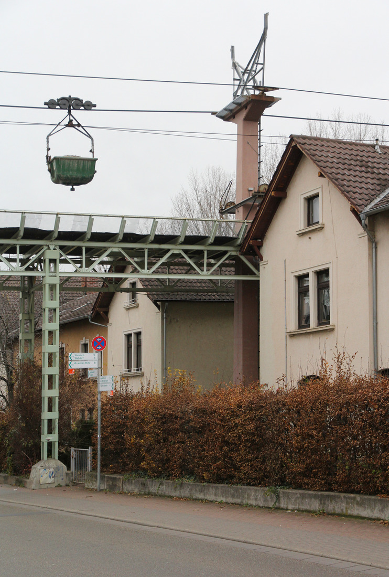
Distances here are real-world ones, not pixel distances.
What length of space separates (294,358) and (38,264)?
28.4ft

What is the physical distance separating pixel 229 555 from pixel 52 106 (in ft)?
38.8

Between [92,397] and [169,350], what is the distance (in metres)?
4.85

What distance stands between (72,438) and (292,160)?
11313 mm

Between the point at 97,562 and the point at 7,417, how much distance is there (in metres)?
15.4

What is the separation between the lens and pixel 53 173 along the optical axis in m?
18.6

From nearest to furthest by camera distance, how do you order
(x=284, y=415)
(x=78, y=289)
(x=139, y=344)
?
1. (x=284, y=415)
2. (x=78, y=289)
3. (x=139, y=344)

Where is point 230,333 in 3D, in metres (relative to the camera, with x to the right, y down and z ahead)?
(1.57, 1.96, 32.47)

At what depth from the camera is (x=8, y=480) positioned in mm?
23141

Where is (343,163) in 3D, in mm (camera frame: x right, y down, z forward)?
(4262, -3586, 21250)

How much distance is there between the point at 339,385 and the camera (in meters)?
12.7

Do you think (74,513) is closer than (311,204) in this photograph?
Yes

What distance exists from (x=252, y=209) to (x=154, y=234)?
5859mm

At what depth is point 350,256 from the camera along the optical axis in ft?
66.2

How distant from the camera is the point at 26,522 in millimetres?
13461

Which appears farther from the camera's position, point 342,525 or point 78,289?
point 78,289

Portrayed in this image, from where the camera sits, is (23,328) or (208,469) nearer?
(208,469)

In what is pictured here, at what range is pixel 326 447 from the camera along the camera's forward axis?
1280cm

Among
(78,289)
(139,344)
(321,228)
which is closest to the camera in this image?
(321,228)

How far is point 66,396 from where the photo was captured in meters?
23.5

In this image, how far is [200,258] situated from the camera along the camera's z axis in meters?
25.0

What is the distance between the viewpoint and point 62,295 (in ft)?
160

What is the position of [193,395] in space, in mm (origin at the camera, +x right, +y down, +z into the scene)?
(-30, 2465, 17125)
